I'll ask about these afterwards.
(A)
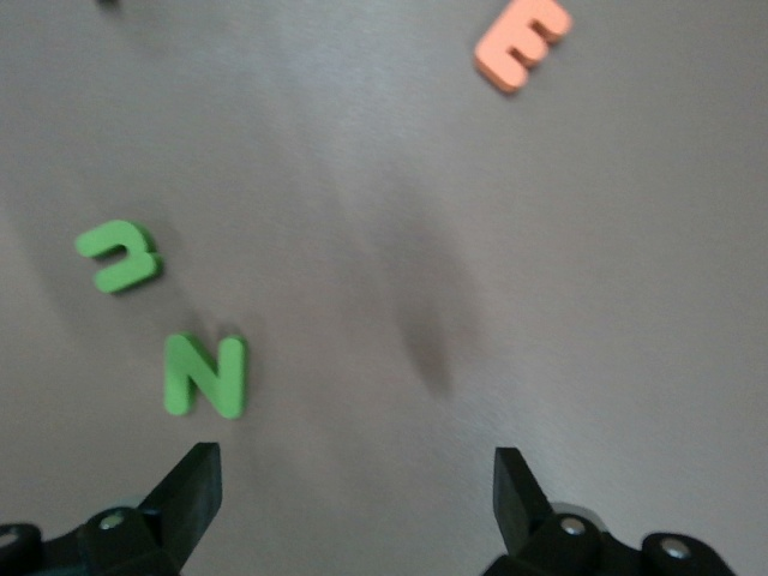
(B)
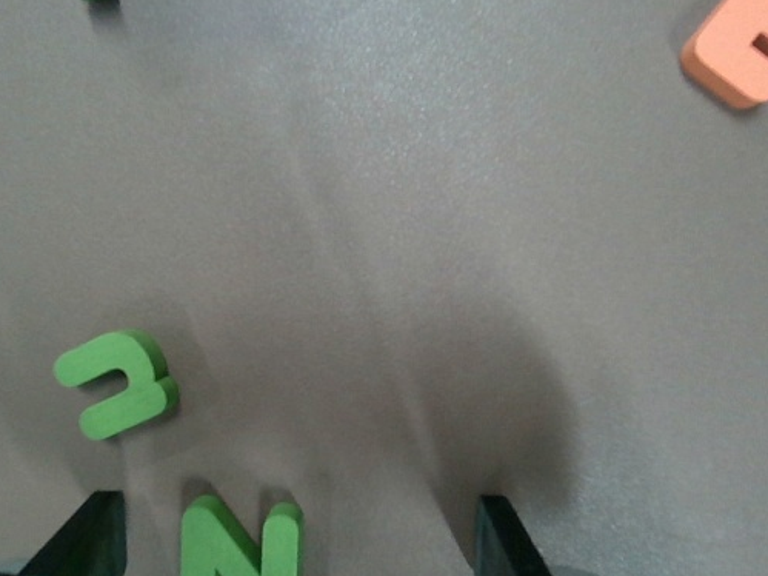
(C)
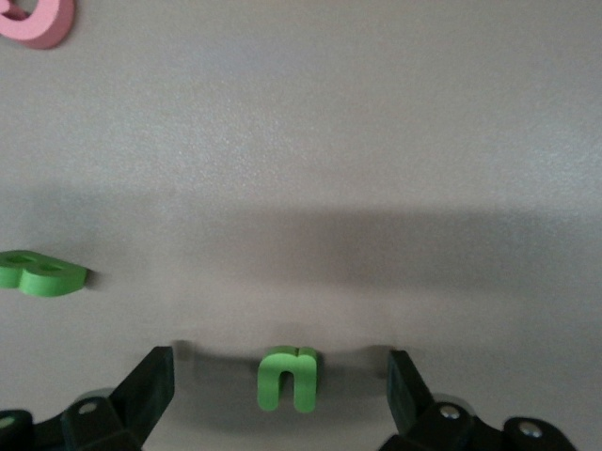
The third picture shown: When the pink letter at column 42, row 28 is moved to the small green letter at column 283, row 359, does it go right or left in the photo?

right

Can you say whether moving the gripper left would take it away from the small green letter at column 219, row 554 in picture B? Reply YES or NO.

NO

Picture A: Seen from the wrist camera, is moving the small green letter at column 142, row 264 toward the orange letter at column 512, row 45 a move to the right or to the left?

right

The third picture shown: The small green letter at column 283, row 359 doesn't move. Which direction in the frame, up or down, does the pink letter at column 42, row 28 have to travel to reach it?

down

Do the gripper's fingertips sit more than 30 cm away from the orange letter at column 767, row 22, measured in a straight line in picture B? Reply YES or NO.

NO

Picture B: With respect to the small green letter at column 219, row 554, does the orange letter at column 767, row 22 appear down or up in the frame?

up

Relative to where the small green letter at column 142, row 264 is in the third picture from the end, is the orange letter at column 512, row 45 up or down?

up

